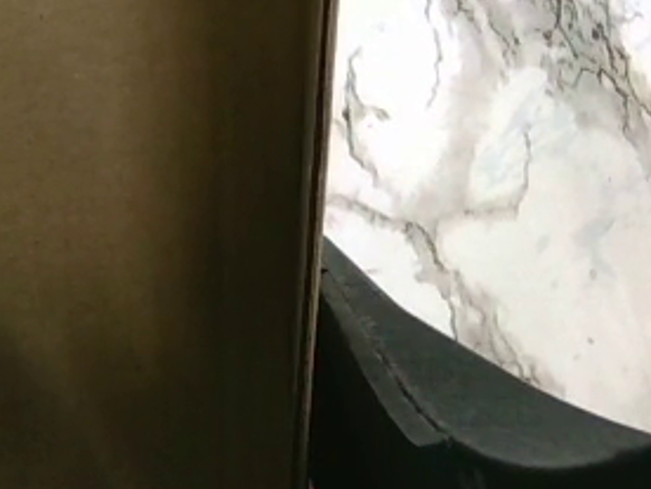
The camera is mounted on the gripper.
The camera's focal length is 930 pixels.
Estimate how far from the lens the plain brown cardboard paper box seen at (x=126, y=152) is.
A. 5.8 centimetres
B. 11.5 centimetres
B. 11.5 centimetres
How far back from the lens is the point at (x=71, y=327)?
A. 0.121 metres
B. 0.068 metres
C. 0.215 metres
A. 0.121 metres
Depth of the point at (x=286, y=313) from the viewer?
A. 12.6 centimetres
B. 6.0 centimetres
A. 12.6 centimetres
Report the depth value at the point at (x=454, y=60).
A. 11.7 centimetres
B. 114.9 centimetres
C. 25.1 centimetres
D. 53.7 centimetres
C. 25.1 centimetres
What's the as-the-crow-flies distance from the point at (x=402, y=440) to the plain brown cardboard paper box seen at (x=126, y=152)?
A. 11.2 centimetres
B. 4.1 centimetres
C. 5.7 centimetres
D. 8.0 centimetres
C. 5.7 centimetres
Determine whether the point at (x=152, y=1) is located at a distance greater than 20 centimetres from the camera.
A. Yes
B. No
B. No
